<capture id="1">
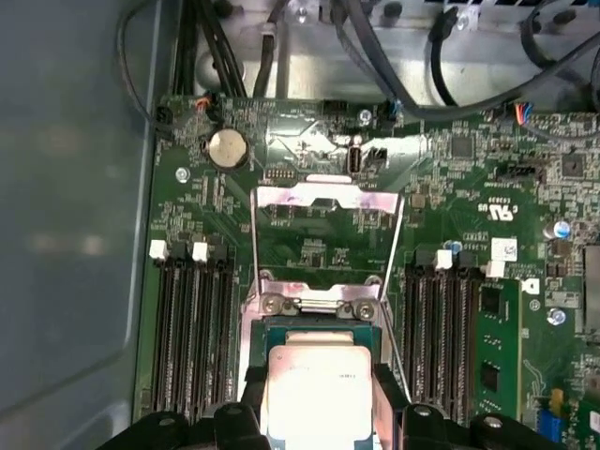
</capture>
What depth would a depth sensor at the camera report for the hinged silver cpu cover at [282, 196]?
7.4 inches from the camera.
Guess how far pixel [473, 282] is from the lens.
Its depth is about 7.1 inches.
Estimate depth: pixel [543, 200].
7.5 inches, roughly.
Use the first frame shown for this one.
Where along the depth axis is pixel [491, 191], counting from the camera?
I'd say 7.6 inches.
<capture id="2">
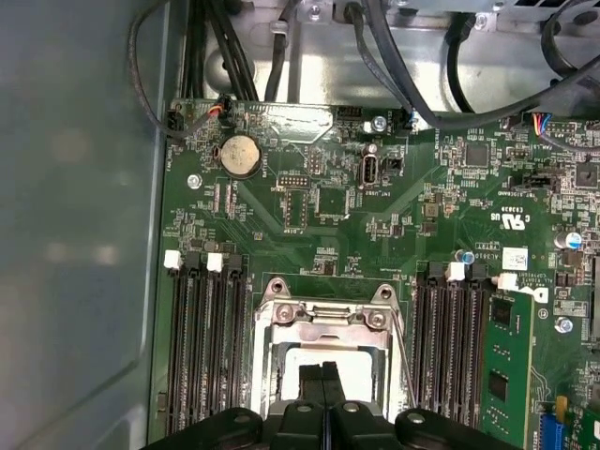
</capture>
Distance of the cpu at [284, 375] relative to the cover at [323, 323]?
Just about 1.3 inches.
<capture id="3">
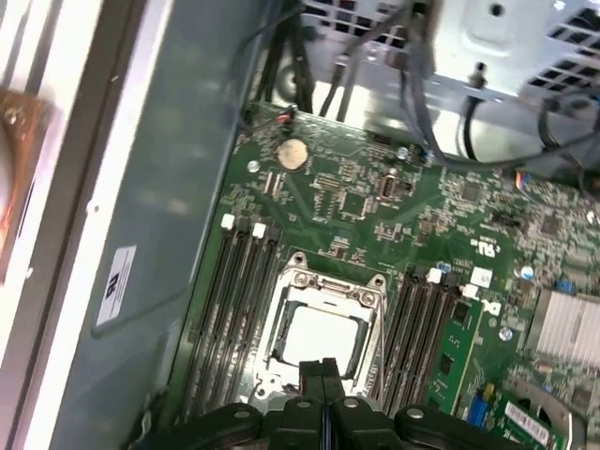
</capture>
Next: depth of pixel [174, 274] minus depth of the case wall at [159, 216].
My estimate is 1.6 inches.
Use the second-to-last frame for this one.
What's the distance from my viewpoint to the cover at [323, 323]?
Estimated at 7.3 inches.
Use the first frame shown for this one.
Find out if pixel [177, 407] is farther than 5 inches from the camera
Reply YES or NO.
YES
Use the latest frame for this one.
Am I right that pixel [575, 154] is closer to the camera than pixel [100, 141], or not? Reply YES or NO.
NO
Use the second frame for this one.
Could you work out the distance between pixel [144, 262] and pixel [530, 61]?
My estimate is 9.3 inches.
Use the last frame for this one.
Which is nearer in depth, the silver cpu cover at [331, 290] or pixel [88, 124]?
Pixel [88, 124] is nearer the lens.
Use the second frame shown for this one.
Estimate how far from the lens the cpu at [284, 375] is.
Approximately 7.2 inches.
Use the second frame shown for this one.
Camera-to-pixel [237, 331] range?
I'd say 7.5 inches.
